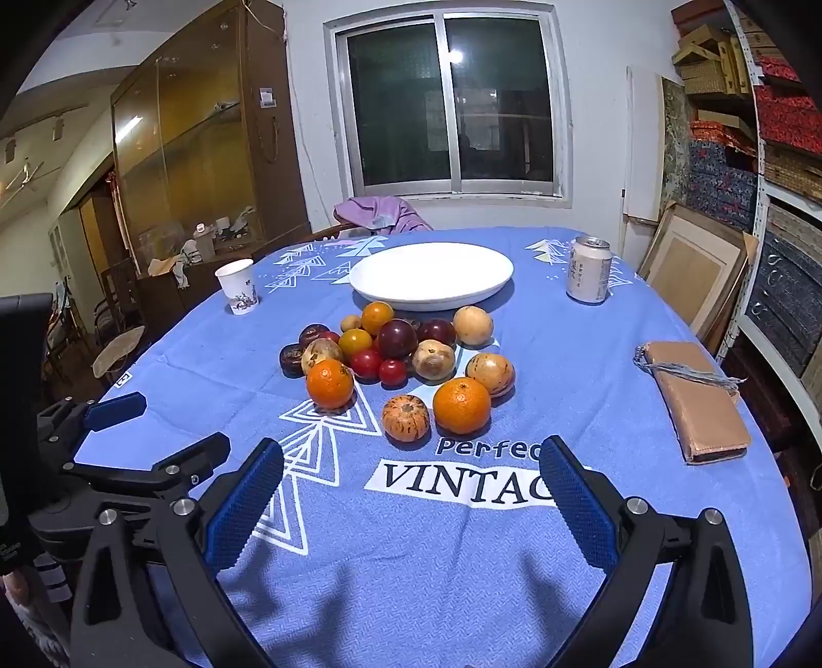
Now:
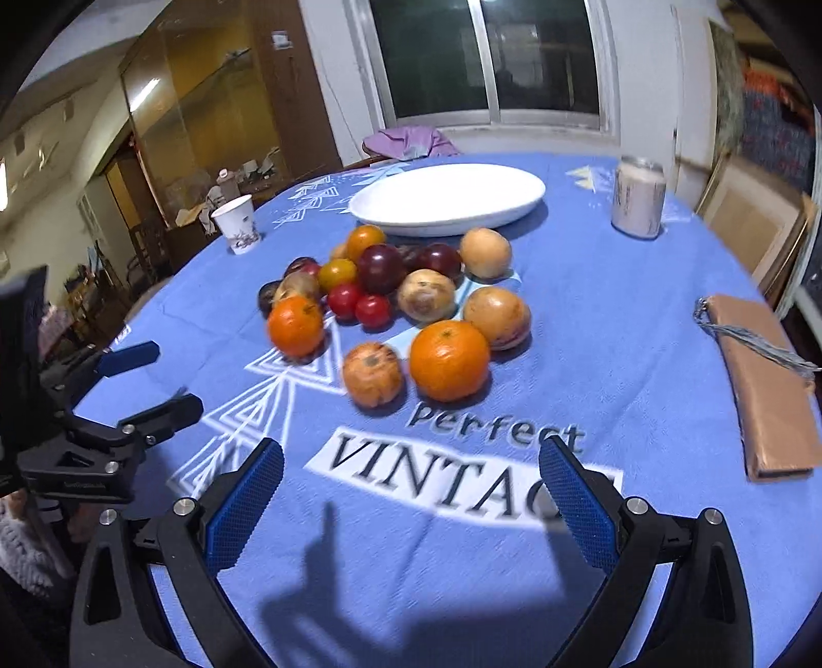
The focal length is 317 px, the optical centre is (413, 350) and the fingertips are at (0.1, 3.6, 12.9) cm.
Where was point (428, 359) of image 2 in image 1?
[451, 404]
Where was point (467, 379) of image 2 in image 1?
[478, 418]
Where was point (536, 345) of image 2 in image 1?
[518, 392]
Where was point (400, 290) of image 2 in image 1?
[414, 356]
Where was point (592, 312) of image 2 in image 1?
[556, 364]
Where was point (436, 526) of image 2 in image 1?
[473, 514]
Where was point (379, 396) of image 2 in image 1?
[416, 433]
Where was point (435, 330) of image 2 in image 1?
[454, 384]
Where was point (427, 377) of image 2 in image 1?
[451, 417]
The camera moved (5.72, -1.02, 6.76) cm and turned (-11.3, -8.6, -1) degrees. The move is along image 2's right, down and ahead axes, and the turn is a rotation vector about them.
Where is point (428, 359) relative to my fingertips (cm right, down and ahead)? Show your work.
In image 1: (451, 404)
Lens distortion: small
With the camera's turn undone = (451, 404) rotated by (11.3, 8.6, 1) degrees = (499, 343)
Shift in x = 499 − 428 = 71 px
Pixels from centre = 499 − 413 = 86 px
Depth = (focal length × move right − pixels from centre × move ahead) / shift = (317 × 5.72 − 86 × 6.76) / 71 = (1813.24 − 581.36) / 71 = 1231.88 / 71 = 17.4 cm
Right of the camera = (x − centre x) × depth / focal length = (428 − 413) × 17.4 / 317 = 0.8 cm
Down from the camera = (y − centre y) × depth / focal length = (359 − 350) × 17.4 / 317 = 0.5 cm
From the fingertips = (right, down, depth) − fingertips = (0.8, 0.5, 17.4) − (0.1, 3.6, 12.9) = (0.7, -3.1, 4.5) cm
Between the fingers? no
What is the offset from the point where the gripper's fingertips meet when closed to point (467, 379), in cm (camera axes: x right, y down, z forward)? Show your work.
In image 1: (478, 418)
Lens distortion: small
With the camera's turn undone = (478, 418) rotated by (11.3, 8.6, 1) degrees = (527, 357)
Shift in x = 527 − 467 = 60 px
Pixels from centre = 527 − 413 = 114 px
Depth = (focal length × move right − pixels from centre × move ahead) / shift = (317 × 5.72 − 114 × 6.76) / 60 = (1813.24 − 770.64) / 60 = 1042.6 / 60 = 17.4 cm
Right of the camera = (x − centre x) × depth / focal length = (467 − 413) × 17.4 / 317 = 3.0 cm
Down from the camera = (y − centre y) × depth / focal length = (379 − 350) × 17.4 / 317 = 1.6 cm
From the fingertips = (right, down, depth) − fingertips = (3.0, 1.6, 17.4) − (0.1, 3.6, 12.9) = (2.9, -2.0, 4.5) cm
Between the fingers? no
